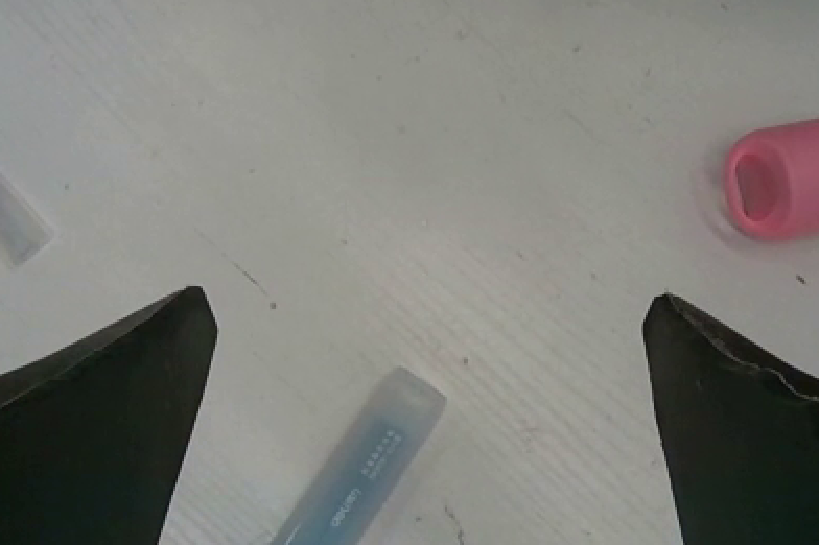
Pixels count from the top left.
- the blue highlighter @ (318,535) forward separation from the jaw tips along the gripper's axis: 0.3 inches
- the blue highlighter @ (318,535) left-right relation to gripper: left
